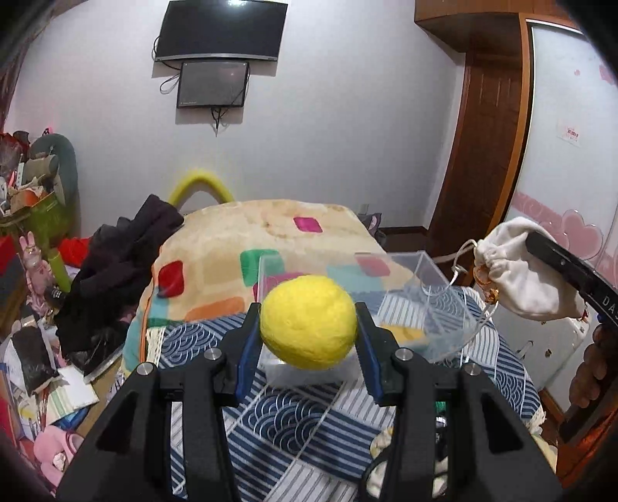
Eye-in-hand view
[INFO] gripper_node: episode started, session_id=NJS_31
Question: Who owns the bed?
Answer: I can't tell from the photo who owns the bed.

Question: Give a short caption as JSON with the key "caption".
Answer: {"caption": "A gripper holding a round yellow object above a bed in a cluttered bedroom"}

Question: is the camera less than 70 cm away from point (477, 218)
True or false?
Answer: false

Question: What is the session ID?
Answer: NJS_31

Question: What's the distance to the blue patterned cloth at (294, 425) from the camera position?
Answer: 20.0 cm

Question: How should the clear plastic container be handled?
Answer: Lift it by opposite sides with a gentle grip and keep it level, so the plastic doesn't crack and nothing inside spills.

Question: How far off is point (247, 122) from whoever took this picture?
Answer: 126.7 cm

